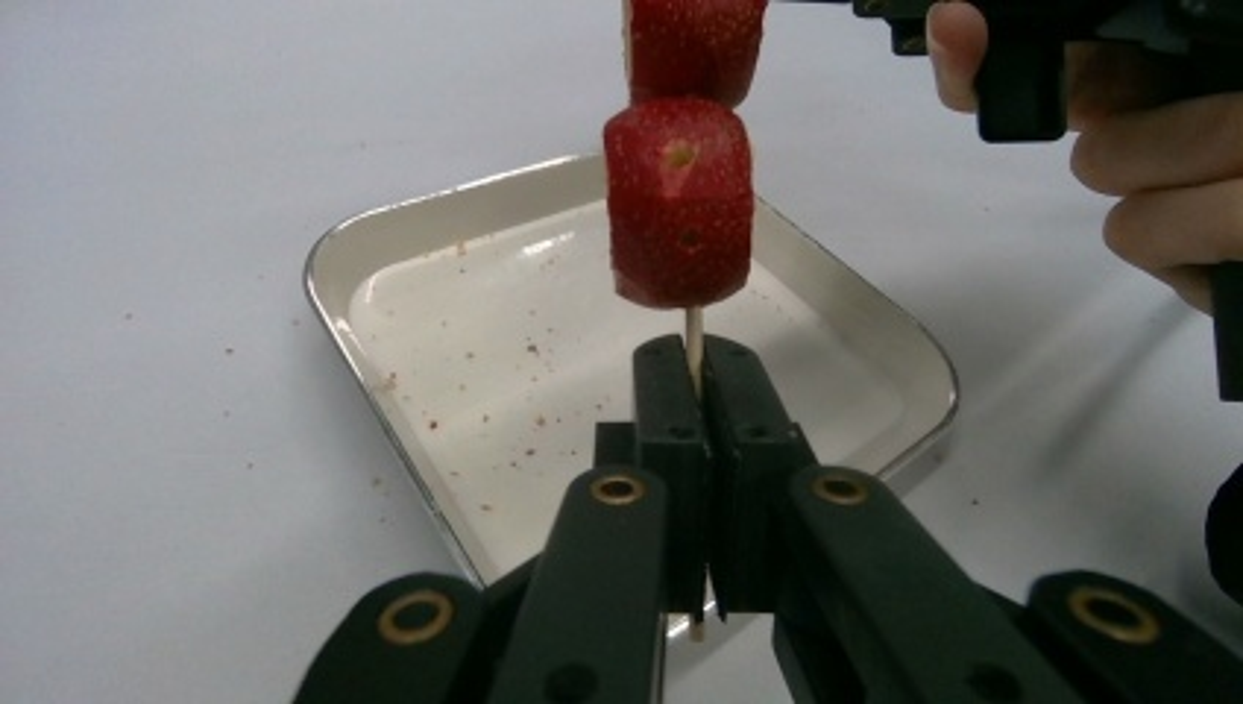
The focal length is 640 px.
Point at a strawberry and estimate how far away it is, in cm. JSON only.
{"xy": [693, 36], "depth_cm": 8.0}
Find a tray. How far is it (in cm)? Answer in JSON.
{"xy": [485, 330], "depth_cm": 19.1}
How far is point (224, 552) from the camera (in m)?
0.140
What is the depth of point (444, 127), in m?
0.267
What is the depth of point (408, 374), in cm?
17.6
